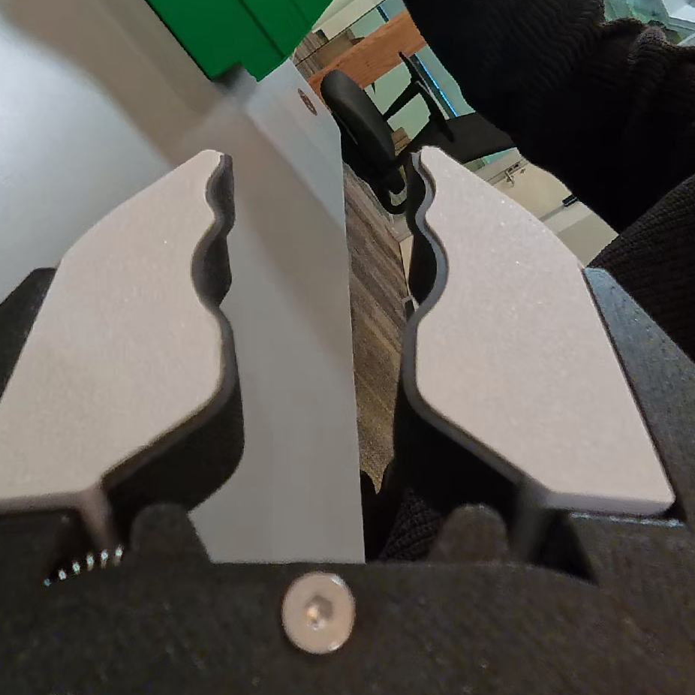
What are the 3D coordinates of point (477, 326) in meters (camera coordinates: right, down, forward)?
(0.018, -0.004, 0.084)

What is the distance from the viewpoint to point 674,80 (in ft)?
1.288

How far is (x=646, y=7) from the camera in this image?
440.1 cm

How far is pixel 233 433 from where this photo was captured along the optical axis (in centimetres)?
8.2

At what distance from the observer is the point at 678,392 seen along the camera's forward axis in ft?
0.253

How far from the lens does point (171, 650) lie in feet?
0.179

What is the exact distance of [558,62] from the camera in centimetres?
41.0

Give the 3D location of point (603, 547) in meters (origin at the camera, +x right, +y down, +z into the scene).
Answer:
(0.024, 0.017, 0.065)

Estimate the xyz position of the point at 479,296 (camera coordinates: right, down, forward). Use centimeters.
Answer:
(1.9, -0.8, 8.8)

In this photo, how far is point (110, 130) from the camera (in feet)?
0.780

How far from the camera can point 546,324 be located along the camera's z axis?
0.084 metres

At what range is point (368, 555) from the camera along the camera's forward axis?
315 millimetres
